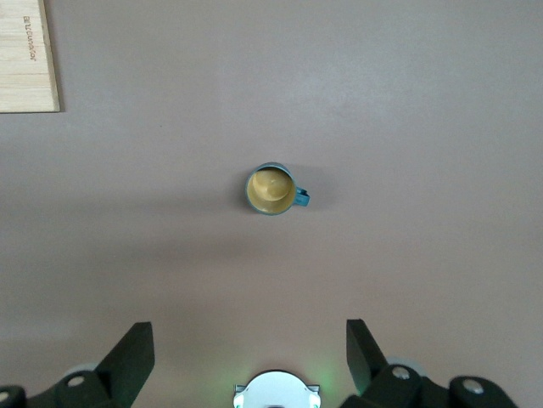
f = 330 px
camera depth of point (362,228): 63.3 cm
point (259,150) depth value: 60.6 cm
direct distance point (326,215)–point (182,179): 28.1 cm
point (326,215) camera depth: 63.0 cm
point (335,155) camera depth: 60.5 cm
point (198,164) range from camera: 61.5 cm
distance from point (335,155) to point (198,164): 25.6 cm
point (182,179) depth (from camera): 62.2 cm
